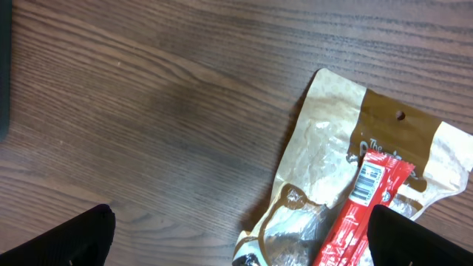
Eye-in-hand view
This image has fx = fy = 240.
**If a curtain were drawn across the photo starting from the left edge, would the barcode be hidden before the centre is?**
No

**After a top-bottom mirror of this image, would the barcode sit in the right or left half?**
Right

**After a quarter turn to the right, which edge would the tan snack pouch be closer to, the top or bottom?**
Bottom

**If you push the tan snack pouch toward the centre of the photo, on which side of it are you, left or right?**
Right

